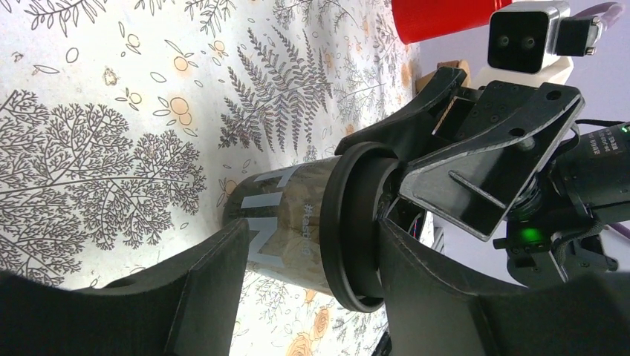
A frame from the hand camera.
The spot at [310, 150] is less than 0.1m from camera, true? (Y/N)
N

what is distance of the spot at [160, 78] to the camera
0.170m

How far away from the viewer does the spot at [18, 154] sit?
0.122m

